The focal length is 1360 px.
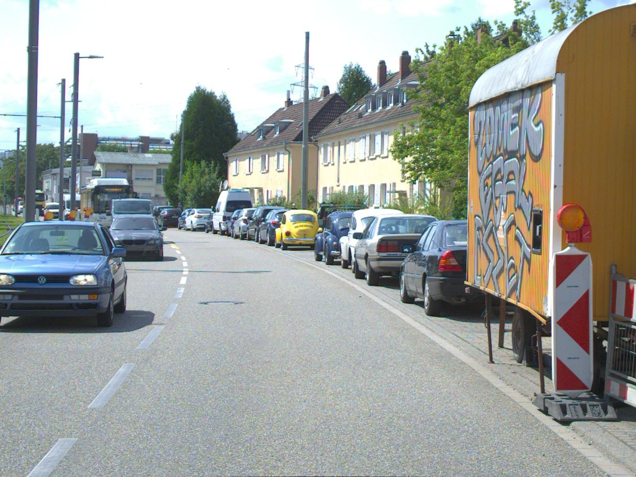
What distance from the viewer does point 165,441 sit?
29.5 feet

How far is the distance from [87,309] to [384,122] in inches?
2420

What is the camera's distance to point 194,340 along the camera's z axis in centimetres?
1573

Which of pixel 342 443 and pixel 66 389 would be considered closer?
pixel 342 443

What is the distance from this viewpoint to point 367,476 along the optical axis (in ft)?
26.2

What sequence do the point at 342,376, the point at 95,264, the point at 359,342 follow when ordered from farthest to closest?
the point at 95,264 → the point at 359,342 → the point at 342,376

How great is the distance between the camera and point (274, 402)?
10.9 m

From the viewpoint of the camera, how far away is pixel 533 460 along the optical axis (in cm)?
840

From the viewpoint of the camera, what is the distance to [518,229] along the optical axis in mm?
11776

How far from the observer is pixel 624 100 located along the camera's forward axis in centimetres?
1016

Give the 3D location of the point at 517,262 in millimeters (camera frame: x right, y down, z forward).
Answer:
(1749, 213, 11939)

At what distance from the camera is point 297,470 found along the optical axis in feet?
26.3

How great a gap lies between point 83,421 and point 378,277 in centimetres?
1936

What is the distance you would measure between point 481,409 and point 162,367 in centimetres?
373

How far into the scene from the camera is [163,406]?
10603 mm

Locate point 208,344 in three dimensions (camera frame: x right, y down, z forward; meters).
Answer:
(-1.22, 1.18, 15.29)

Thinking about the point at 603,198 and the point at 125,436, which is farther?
the point at 603,198

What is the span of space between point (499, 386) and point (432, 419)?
2022mm

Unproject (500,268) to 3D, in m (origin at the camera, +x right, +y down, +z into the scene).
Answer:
(1.73, 0.28, 12.89)

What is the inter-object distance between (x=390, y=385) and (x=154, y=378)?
2140mm

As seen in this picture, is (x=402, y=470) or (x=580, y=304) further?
(x=580, y=304)

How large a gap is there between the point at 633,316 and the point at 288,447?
2.85 meters

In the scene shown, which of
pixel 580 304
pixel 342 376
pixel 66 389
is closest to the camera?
pixel 580 304
